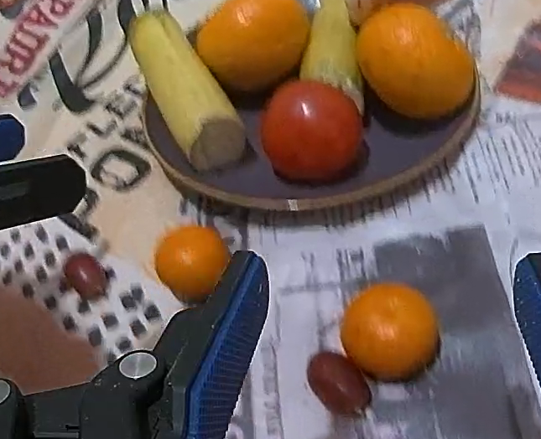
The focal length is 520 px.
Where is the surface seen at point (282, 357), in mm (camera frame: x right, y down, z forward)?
(3, 58, 212)

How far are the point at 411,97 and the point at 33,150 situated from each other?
24.9 centimetres

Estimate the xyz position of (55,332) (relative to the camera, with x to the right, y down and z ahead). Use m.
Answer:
(-0.107, 0.057, 0.237)

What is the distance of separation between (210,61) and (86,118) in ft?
0.340

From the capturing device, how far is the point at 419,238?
0.758 ft

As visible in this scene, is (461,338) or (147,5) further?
(147,5)

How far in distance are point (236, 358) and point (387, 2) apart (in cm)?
22.4

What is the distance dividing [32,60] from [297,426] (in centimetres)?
35.1

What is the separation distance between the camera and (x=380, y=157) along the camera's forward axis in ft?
0.842

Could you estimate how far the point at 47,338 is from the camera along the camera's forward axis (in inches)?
9.28

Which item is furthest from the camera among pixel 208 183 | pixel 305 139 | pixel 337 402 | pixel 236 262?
pixel 208 183

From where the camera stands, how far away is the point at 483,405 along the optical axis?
182mm

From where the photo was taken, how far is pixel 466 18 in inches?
12.08

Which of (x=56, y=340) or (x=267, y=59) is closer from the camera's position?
(x=56, y=340)

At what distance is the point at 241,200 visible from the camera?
0.239 meters

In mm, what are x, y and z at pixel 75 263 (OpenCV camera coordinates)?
(-99, 24, 248)

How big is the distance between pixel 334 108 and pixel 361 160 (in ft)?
0.125

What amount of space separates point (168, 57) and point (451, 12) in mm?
190

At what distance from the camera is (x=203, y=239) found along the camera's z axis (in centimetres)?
22.5

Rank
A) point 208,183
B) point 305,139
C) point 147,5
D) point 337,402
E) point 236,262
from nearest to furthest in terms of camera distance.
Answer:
point 236,262 → point 337,402 → point 305,139 → point 208,183 → point 147,5

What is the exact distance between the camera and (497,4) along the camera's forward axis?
307mm

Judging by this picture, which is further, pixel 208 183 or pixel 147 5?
pixel 147 5

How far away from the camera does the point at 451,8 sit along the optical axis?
31.6 cm
